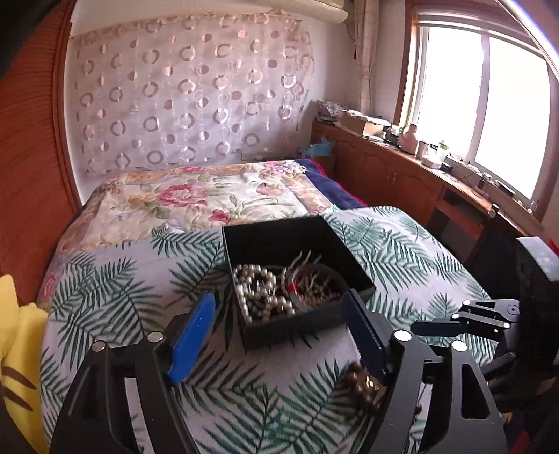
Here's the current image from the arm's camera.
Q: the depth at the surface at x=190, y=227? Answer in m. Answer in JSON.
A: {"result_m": 0.761}
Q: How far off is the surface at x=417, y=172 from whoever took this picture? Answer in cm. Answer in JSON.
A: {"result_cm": 112.5}
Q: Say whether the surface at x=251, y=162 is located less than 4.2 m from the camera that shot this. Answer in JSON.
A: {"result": true}
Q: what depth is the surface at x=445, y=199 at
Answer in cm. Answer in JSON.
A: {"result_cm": 98.2}
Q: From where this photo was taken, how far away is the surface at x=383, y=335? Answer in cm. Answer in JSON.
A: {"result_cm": 7.3}
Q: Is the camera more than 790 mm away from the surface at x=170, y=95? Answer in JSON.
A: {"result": true}
